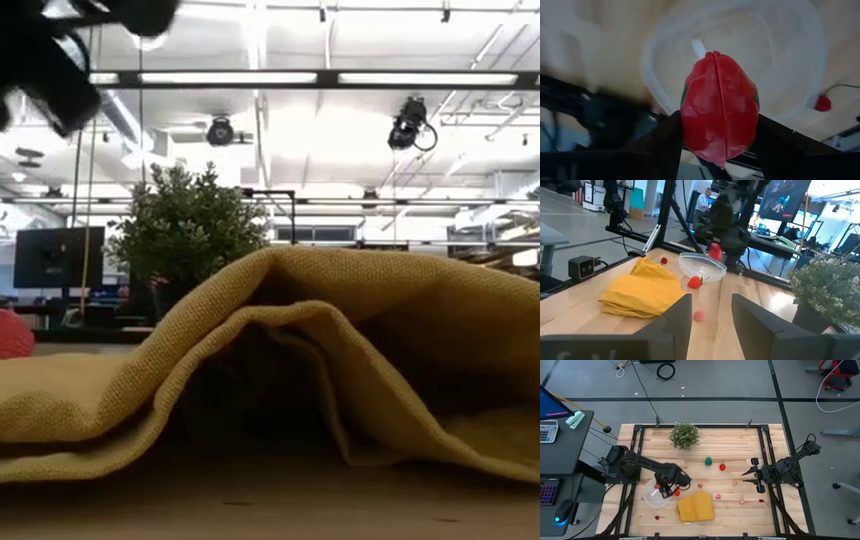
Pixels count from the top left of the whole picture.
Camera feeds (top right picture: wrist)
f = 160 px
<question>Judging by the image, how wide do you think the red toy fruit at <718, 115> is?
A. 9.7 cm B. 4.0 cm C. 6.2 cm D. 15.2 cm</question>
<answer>B. 4.0 cm</answer>
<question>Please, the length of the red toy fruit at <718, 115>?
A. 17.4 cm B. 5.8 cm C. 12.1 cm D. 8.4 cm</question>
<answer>B. 5.8 cm</answer>
